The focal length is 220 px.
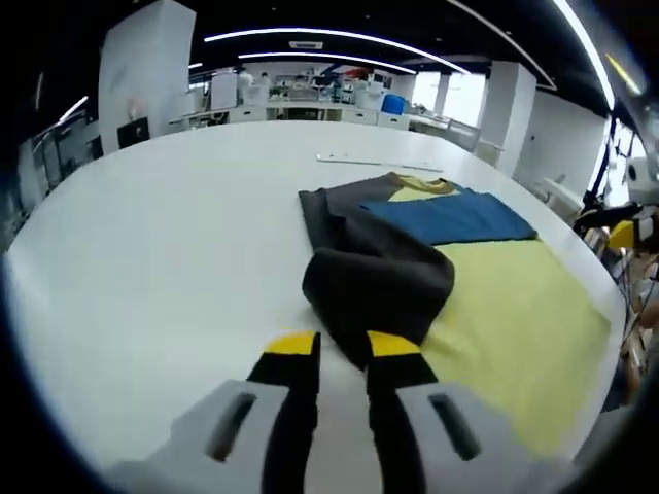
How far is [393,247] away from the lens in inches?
6.94

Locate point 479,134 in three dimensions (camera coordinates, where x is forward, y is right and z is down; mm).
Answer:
(2014, 1710, -1349)

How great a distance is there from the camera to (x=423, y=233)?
23.3 cm

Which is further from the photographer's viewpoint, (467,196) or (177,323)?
(467,196)

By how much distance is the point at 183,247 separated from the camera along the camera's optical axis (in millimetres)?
182

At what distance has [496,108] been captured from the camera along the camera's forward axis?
259.6 cm

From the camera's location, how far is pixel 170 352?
0.333ft

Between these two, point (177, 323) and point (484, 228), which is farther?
point (484, 228)

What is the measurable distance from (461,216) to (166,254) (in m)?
0.372

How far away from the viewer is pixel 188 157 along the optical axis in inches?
16.55

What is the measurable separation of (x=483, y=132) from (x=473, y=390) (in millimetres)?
4573

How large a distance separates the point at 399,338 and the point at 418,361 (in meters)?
0.022

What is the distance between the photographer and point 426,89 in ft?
15.339

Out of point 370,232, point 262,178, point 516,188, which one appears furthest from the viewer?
point 516,188

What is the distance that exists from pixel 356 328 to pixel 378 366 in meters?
0.045

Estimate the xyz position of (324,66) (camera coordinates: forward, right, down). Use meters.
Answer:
(4.463, -0.403, -4.850)

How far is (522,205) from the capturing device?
0.406m
